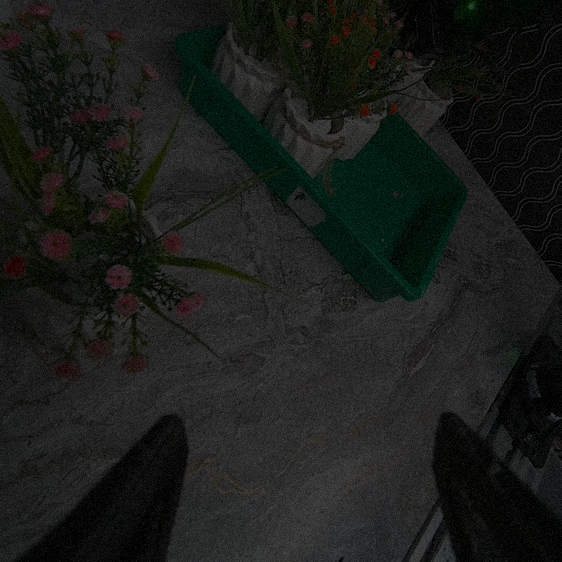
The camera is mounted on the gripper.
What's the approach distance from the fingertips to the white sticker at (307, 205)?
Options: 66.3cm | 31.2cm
31.2cm
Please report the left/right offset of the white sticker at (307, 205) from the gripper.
0.6cm to the left
